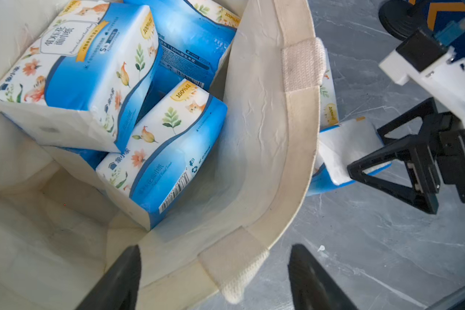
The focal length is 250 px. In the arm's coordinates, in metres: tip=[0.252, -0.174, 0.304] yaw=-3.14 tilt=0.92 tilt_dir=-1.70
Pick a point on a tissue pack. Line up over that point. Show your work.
Tissue pack: pixel (72, 91)
Spot straight below the gripper: (199, 251)
Error right in the picture ~ -0.100 m
Error up in the picture ~ 0.102 m
Picture right, in the arm's axes = (cos(yaw), sin(yaw)) = (cos(-3.14), sin(-3.14)) = (-1.000, -0.002)
Picture up, in the arm's axes = (-sin(yaw), cos(yaw)) = (0.002, -1.000)
Move = error right * picture right + error up * picture up = -0.100 * (-1.000, -0.002) + 0.102 * (0.002, -1.000) = (0.100, -0.102) m
Goal = tip + move = (0.252, -0.174) + (0.100, -0.102) = (0.352, -0.276) m
Distance to move = sqrt(0.100**2 + (-0.102)**2) = 0.143 m
Lined up before moving (within 0.02 m)? 0.143 >= 0.02, so no
